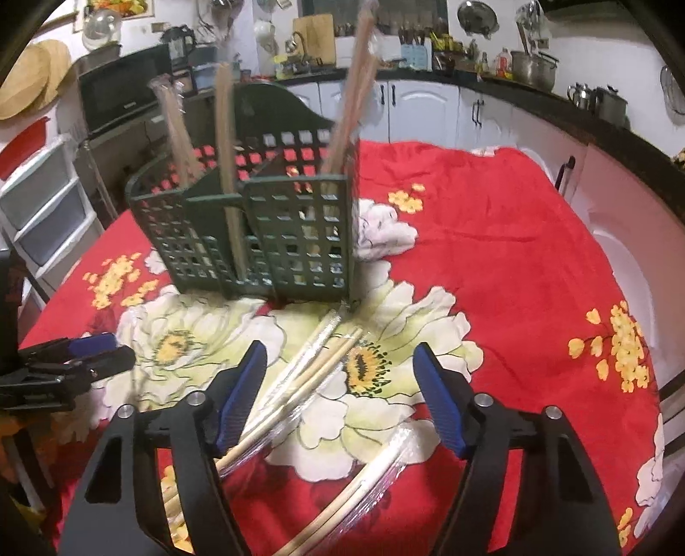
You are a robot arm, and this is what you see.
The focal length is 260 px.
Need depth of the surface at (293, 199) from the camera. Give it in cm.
14.0 centimetres.
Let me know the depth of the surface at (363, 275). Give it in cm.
21.7 centimetres.
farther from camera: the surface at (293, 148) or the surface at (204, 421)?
The surface at (293, 148).
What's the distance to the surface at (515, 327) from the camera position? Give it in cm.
16.1 centimetres.
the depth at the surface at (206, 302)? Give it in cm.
20.8 centimetres.
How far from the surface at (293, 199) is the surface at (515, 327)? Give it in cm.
17.5 centimetres.
